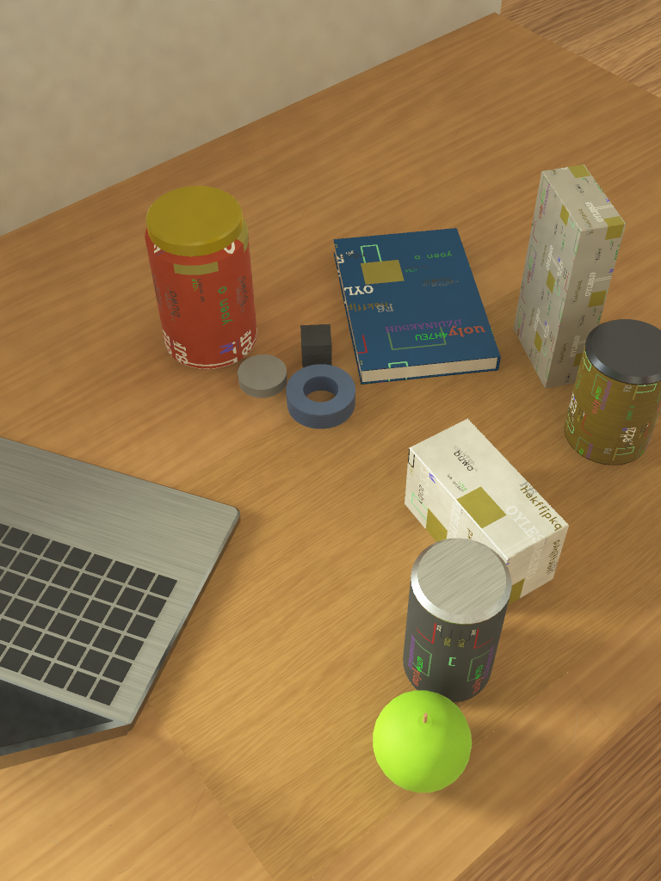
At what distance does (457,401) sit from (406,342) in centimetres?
7.5

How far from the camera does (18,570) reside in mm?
790

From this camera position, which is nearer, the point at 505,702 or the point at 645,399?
the point at 505,702

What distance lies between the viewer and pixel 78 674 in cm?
73.2

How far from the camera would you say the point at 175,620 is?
2.496 feet

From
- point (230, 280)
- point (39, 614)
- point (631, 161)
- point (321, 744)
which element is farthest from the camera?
point (631, 161)

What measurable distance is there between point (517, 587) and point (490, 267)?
401mm

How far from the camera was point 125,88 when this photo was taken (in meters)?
1.07

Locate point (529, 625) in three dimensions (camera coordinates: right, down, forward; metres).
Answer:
(0.153, 0.142, 0.769)

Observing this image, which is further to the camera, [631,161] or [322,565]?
[631,161]

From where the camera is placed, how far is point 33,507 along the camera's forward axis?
831 mm

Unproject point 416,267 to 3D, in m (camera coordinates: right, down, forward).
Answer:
(0.087, -0.175, 1.011)

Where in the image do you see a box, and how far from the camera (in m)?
[484,504], 0.750 m

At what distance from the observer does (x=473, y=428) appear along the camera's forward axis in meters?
0.80

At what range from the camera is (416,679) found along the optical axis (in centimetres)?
72.1

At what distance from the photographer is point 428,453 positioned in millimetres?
782

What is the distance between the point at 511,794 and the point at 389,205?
2.164 feet

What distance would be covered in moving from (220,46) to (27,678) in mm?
732

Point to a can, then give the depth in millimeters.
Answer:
(616, 392), 798 millimeters
